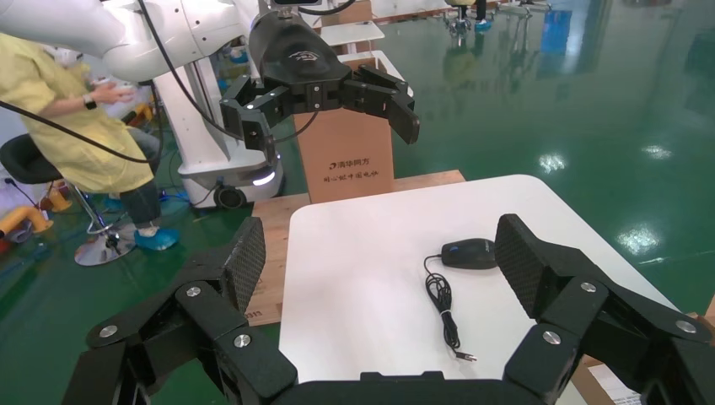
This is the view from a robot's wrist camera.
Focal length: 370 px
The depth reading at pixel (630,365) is 3.7 in.
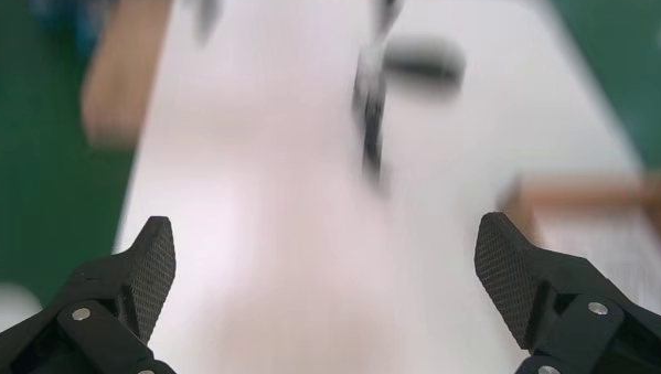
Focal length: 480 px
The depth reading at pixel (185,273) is 17.3 in.
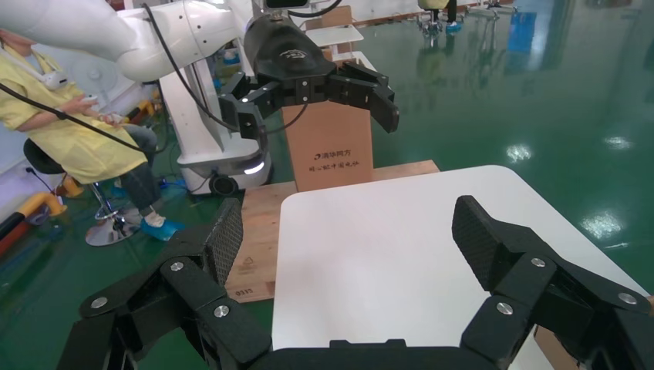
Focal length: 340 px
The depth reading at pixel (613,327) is 3.2 in.
